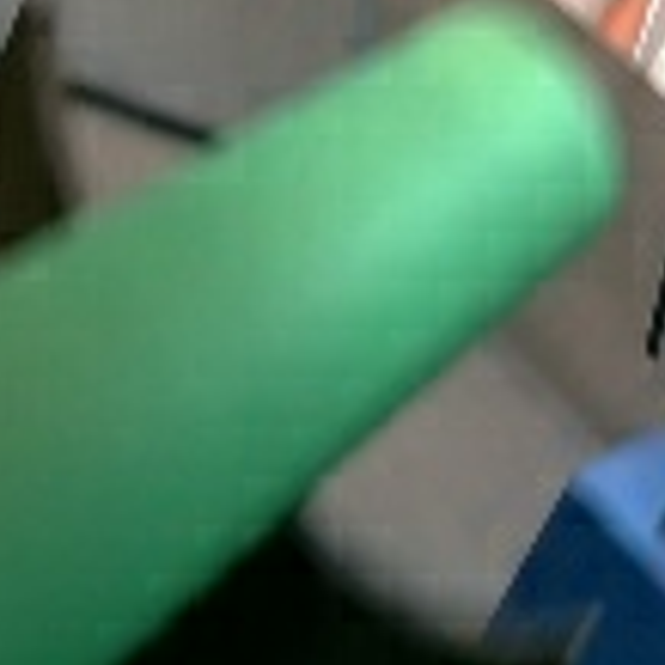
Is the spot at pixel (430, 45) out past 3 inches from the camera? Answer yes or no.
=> Yes
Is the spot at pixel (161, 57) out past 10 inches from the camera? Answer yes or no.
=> Yes
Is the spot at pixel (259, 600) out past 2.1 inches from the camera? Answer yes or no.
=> Yes
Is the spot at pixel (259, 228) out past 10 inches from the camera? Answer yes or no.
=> No
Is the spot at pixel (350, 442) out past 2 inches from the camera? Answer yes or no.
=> Yes
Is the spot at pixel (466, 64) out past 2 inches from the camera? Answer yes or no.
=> Yes
